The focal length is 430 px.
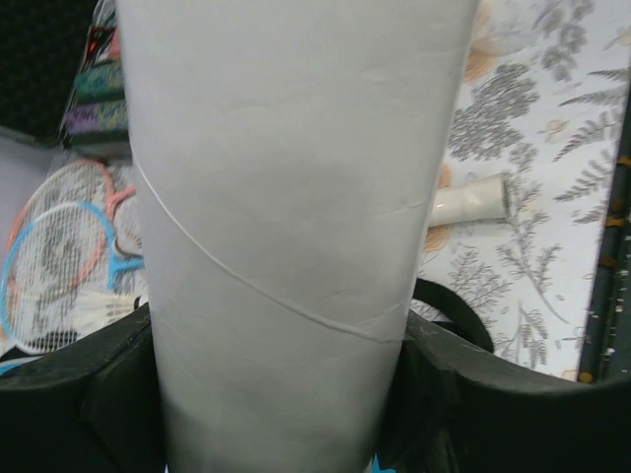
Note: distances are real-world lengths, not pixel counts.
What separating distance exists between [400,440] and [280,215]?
69 mm

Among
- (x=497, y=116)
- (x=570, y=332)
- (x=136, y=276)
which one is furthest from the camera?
(x=136, y=276)

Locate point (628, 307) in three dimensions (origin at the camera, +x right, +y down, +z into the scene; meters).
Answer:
(0.189, 0.043, 0.268)

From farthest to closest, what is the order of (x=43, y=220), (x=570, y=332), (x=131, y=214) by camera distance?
(x=43, y=220)
(x=131, y=214)
(x=570, y=332)

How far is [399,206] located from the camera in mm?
68

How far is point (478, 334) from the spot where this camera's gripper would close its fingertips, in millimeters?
189

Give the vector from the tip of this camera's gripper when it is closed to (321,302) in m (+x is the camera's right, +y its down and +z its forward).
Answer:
(0.014, -0.010, -0.079)

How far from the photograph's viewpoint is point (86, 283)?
1.670ft

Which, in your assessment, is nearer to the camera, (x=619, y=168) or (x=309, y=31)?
(x=309, y=31)

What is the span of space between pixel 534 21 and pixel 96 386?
395 millimetres

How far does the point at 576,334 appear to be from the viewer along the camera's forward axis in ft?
0.907

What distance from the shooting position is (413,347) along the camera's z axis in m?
0.093

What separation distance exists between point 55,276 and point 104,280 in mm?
99

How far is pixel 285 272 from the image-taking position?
0.067 m

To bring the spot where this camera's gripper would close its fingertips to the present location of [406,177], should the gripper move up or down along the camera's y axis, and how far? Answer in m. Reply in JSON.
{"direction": "up", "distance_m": 0.029}

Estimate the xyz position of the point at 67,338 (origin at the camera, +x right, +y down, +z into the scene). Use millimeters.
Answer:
(-307, 126, 500)

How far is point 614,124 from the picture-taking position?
0.299m

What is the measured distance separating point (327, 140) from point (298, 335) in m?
0.033

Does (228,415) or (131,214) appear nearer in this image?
(228,415)

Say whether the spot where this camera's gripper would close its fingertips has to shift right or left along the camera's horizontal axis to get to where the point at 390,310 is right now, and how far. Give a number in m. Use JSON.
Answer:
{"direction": "right", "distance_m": 0.026}

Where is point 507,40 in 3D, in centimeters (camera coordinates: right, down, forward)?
(15.2, -15.6, 34.8)

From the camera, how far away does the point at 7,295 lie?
1.925ft

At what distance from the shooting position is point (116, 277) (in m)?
0.484

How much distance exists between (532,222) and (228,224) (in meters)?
0.291

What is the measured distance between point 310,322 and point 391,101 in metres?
0.037

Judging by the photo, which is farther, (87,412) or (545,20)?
(545,20)

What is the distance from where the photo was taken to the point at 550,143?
1.029ft
